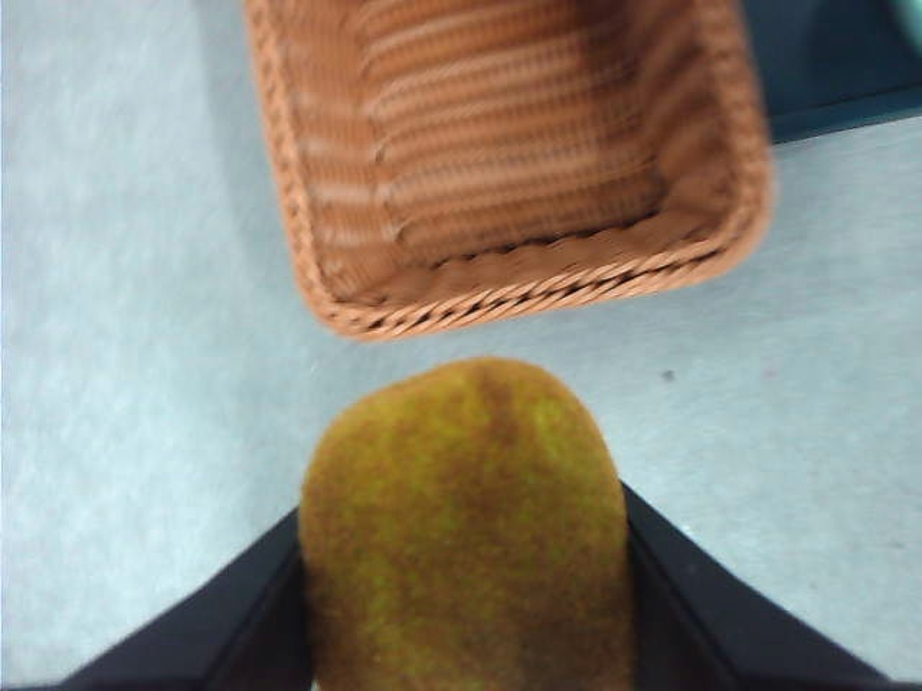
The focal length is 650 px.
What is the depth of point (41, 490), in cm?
38.2
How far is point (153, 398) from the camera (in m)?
0.368
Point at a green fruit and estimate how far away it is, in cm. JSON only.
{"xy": [466, 518], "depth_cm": 8.6}
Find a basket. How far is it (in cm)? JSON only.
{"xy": [487, 159], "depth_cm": 32.1}
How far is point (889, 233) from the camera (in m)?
0.294
